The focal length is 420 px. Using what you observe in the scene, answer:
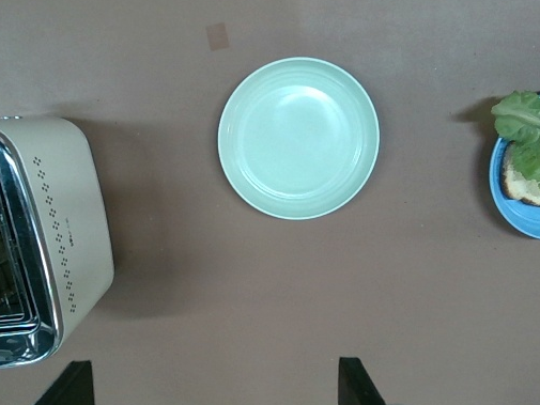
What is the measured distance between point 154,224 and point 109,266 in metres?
0.080

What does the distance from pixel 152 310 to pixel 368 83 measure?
0.428 metres

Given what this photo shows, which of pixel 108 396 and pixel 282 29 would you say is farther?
pixel 108 396

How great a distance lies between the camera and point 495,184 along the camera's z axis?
54.8cm

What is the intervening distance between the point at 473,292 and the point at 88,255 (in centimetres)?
51.8

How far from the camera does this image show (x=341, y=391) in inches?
5.65

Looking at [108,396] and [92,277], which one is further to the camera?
[108,396]

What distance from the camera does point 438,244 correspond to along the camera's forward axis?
57.9 centimetres

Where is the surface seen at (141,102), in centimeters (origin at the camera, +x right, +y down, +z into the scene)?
(-16.5, -12.9, 52.5)

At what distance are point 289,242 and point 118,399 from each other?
365mm

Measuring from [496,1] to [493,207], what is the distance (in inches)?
10.08

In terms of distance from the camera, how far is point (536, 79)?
537 mm

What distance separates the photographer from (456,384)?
62.8 centimetres

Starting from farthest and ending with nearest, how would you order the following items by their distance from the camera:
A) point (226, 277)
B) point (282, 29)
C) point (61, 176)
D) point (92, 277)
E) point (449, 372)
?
point (449, 372) → point (226, 277) → point (282, 29) → point (92, 277) → point (61, 176)

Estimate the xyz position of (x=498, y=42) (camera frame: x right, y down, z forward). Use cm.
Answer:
(27.9, -19.6, 52.5)

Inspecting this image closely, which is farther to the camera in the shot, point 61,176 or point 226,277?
point 226,277

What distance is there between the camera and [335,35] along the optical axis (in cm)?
51.6

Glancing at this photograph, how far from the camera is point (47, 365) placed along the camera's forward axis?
603 mm

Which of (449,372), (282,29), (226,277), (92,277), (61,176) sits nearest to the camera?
(61,176)

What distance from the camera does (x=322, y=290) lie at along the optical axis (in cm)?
58.9

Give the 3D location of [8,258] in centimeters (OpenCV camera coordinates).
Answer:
(-26.9, 5.7, 40.7)

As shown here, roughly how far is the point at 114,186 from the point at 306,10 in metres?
0.332

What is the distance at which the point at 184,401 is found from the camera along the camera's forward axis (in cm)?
62.3
